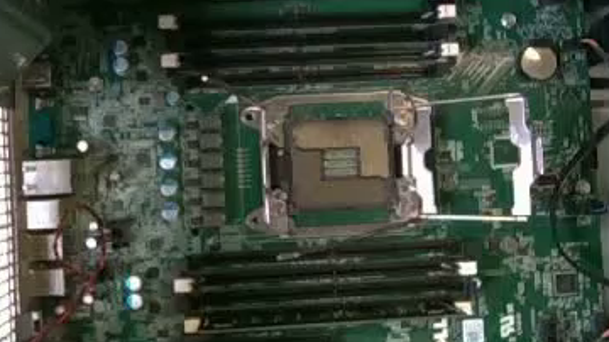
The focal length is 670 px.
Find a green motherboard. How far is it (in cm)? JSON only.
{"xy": [312, 183], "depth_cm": 35.8}
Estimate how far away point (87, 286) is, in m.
0.351
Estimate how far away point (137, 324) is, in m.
0.354
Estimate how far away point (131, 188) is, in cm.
35.7
